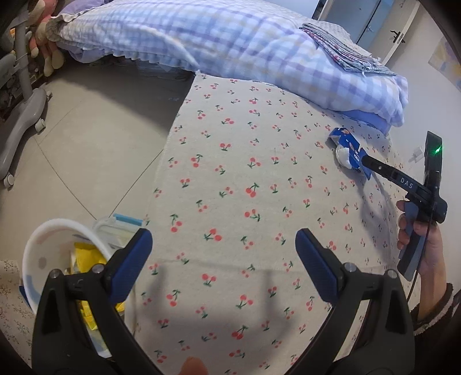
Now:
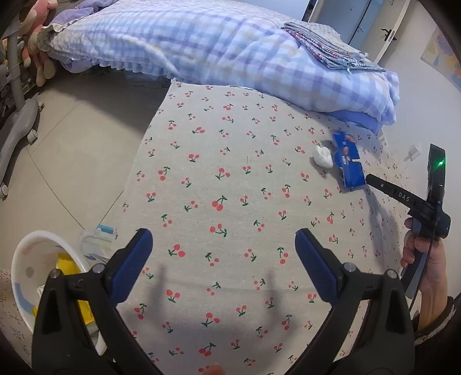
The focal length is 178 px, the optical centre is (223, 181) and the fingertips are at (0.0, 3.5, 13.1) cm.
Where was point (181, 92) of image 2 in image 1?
[206, 84]
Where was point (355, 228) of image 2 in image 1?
[366, 219]
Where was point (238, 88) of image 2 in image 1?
[260, 84]
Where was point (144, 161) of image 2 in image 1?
[175, 148]
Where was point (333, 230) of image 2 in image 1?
[348, 220]
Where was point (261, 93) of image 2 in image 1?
[281, 90]
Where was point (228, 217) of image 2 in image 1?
[260, 203]
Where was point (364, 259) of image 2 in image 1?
[373, 248]
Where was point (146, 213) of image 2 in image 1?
[182, 198]
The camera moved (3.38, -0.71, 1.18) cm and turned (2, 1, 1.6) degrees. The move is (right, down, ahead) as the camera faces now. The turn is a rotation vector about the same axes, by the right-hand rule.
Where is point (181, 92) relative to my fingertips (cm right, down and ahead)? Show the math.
Match in image 1: (206, 84)
Lens distortion: too large to triangulate
Depth ≈ 27.6 cm
Right of the camera ≈ -7.3 cm
Down from the camera ≈ -15.5 cm
From the fingertips = (right, down, depth) - fingertips = (-7.3, -15.5, 27.6) - (0.0, 3.5, 13.1) = (-7.3, -19.0, 14.5) cm
If I closed now, would that point be between the fingertips? no
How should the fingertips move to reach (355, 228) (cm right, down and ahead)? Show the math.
Match in image 1: (366, 219)
Lens distortion: too large to triangulate
Depth ≈ 20.4 cm
Right of the camera ≈ 19.6 cm
Down from the camera ≈ 6.9 cm
From the fingertips = (right, down, depth) - fingertips = (19.6, 6.9, 20.4) - (0.0, 3.5, 13.1) = (19.6, 3.4, 7.3) cm
If I closed now, would that point be between the fingertips? no
